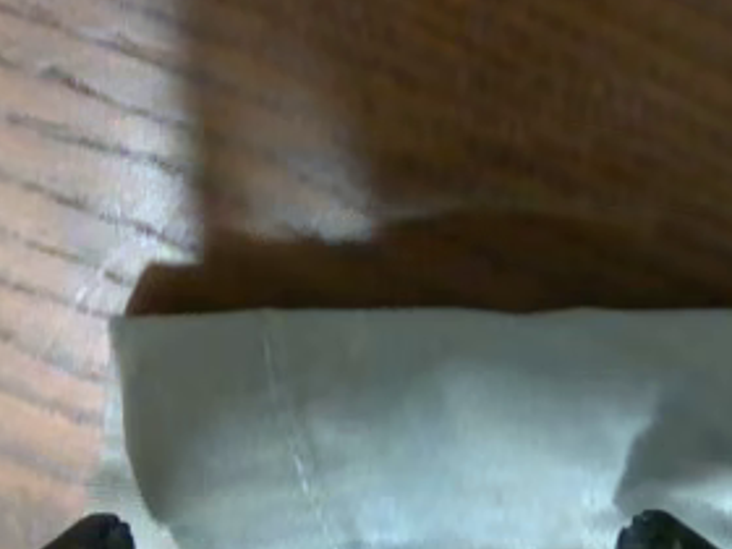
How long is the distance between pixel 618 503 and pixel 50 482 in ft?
0.243

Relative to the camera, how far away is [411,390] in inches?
3.97

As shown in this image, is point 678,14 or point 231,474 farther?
point 231,474

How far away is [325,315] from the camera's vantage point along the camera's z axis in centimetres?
10.0

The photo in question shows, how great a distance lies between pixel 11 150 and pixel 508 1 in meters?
0.057

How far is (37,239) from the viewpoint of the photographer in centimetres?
10.0

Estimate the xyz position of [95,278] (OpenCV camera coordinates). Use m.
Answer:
(-0.032, 0.000, 0.102)

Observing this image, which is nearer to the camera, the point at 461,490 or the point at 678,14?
the point at 678,14

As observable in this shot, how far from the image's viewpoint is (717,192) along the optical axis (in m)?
0.091

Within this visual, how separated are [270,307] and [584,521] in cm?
4.7

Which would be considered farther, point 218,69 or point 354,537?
point 354,537

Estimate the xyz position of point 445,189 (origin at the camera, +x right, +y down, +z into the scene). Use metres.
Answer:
(0.009, -0.009, 0.093)

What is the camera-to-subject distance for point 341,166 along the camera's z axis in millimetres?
93

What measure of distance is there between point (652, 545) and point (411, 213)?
1.67 inches

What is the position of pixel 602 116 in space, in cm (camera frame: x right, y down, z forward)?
(2.5, -1.7, 8.9)

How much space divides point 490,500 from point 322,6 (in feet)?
0.204

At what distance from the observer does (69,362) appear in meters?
0.107

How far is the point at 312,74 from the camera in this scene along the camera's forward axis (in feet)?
0.294

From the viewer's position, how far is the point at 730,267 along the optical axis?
0.094m

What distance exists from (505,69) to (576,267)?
0.024 m

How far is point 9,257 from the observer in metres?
0.102
